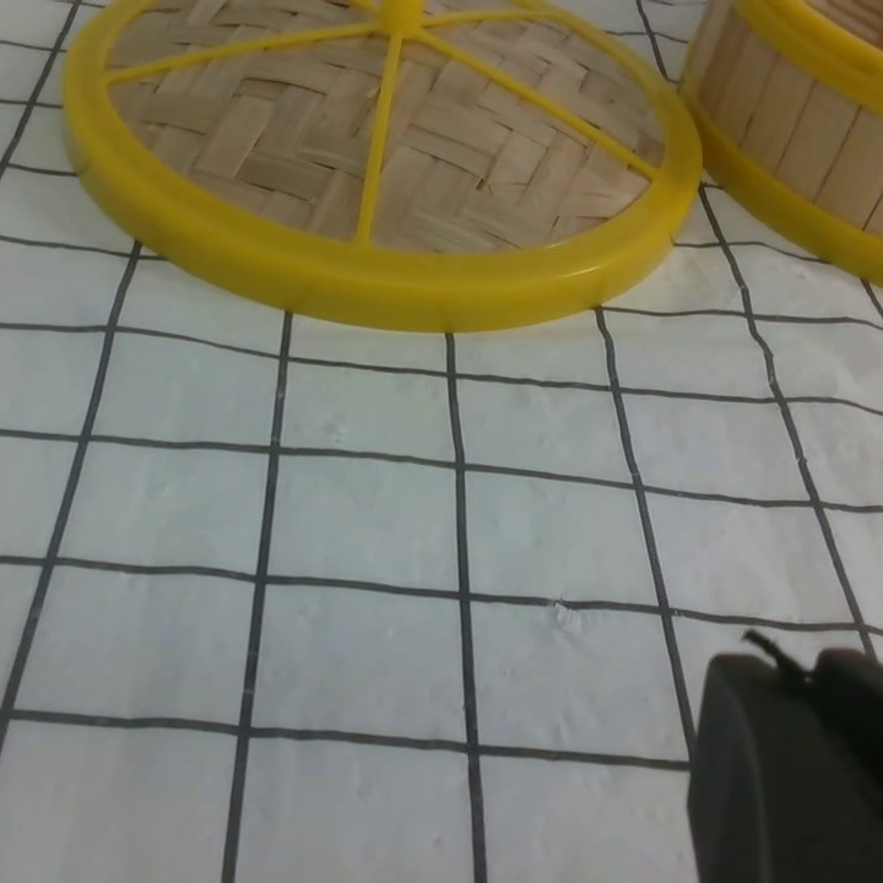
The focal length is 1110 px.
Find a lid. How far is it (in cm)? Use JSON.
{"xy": [487, 225], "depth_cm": 33.7}
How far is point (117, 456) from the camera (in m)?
0.276
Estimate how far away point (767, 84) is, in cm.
37.8
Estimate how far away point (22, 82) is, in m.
0.395
